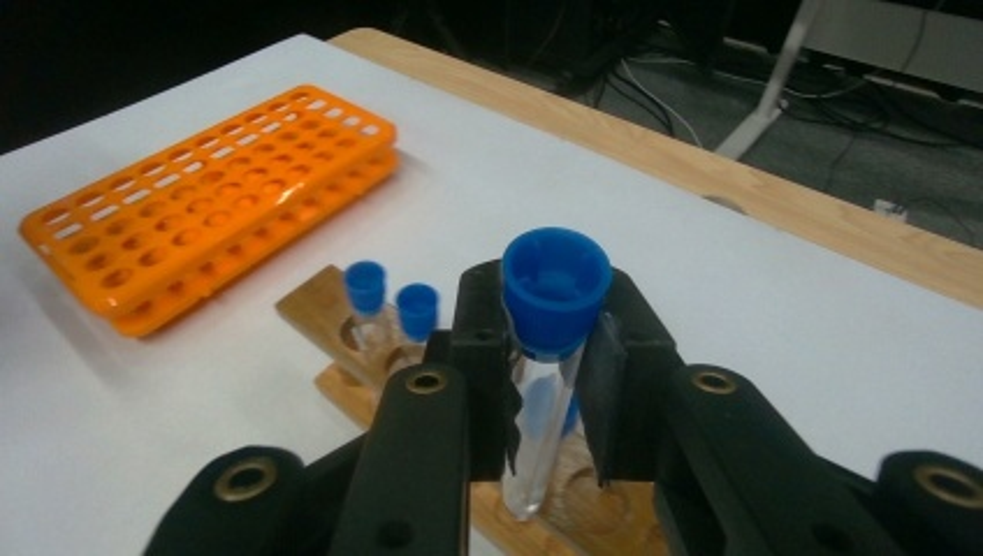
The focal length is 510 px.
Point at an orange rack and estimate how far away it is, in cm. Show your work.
Position in the image: (144, 239)
Edge pixels: (67, 284), (388, 123)
Size in pixels = √((388 - 67)² + (284 - 123)²) = 359 px
True size ≈ 23.9 cm
Depth = focal length × true size / size in pixels = 510 × 23.9 / 359 = 34.0 cm
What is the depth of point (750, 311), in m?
0.337
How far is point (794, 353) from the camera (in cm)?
31.5
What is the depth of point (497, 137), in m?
0.480
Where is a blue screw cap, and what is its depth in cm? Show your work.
Position in the image: (367, 272)
Edge pixels: (363, 262), (363, 313)
Size in pixels = 313 - 262 = 51 px
True size ≈ 2.0 cm
Depth = focal length × true size / size in pixels = 510 × 2.0 / 51 = 20.0 cm
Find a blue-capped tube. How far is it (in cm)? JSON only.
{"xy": [555, 260], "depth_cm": 8.4}
